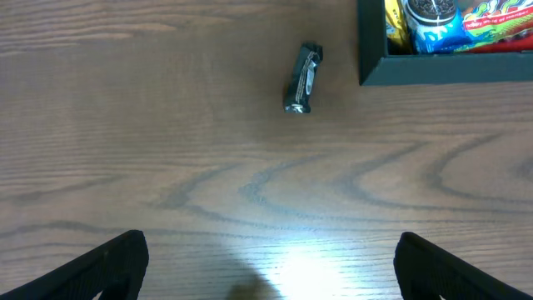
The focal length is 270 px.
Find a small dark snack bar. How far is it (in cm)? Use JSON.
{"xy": [301, 79], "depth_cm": 30.0}
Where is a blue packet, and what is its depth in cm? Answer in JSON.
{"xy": [433, 26], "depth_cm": 23.8}
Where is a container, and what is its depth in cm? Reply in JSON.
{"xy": [441, 70], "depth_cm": 26.0}
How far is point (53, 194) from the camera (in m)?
0.34
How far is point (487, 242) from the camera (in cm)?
29.2
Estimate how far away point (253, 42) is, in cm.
33.4
